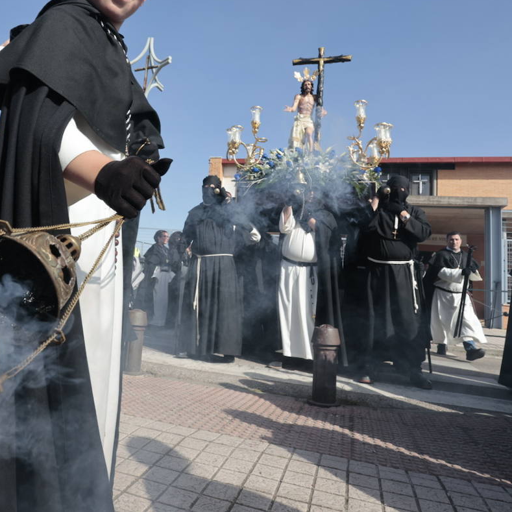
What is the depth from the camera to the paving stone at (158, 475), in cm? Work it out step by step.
Edges: (141, 476), (180, 474)
Real size across the view ≈ 21.8 cm
Size in the image = sqrt((180 - 141)^2 + (476 - 474)^2) = 39 px
Focal length ≈ 480 px
Distance from the camera = focal length * real size / size in the image = 480 * 21.8 / 39 = 268.3 cm
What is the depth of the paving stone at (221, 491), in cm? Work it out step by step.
Edges: (205, 486), (238, 494)
Real size across the view ≈ 17.8 cm
Size in the image = sqrt((238 - 205)^2 + (494 - 486)^2) = 34 px
Distance from the camera = focal length * real size / size in the image = 480 * 17.8 / 34 = 251.3 cm
